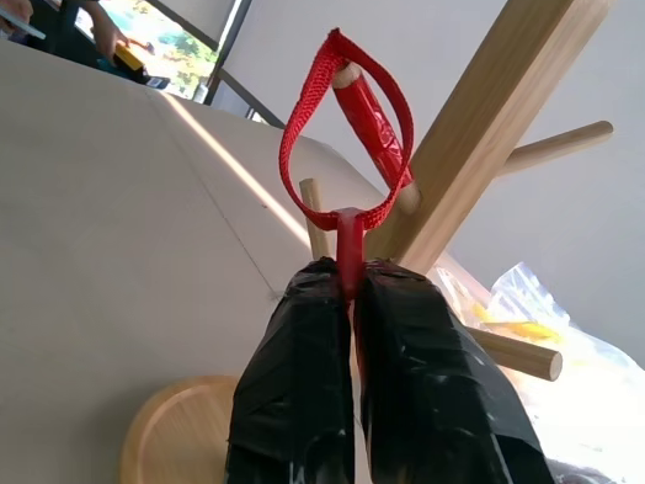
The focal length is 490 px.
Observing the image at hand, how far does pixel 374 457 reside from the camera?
0.240 feet

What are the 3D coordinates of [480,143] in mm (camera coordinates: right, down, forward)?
(49, -30, 152)

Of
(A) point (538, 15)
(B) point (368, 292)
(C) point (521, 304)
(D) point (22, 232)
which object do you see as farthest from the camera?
(C) point (521, 304)

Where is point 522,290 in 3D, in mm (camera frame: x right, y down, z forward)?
(201, 48, 500)

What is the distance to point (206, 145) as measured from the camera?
0.579 metres

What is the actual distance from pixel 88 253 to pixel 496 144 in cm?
26.2

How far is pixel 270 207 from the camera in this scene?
523 millimetres

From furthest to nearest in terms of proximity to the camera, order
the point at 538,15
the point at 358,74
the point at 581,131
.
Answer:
1. the point at 581,131
2. the point at 538,15
3. the point at 358,74

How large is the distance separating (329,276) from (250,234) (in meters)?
0.368

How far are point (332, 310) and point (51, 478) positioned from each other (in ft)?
0.608

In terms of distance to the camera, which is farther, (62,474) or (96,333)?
(96,333)

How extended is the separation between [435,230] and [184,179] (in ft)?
1.185

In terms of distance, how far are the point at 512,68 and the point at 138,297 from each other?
24.8 cm

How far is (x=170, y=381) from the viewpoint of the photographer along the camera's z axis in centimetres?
26.4

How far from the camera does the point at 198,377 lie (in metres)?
0.258

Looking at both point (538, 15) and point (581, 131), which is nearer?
point (538, 15)

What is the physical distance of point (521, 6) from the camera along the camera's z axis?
0.149 meters

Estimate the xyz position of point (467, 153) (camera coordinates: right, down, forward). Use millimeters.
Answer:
(45, -28, 153)

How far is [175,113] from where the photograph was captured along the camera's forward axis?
62.7 cm

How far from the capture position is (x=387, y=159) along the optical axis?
0.452ft

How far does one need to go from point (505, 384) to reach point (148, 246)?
32.4 cm

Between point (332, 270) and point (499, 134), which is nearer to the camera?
point (332, 270)

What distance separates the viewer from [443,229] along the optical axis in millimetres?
165
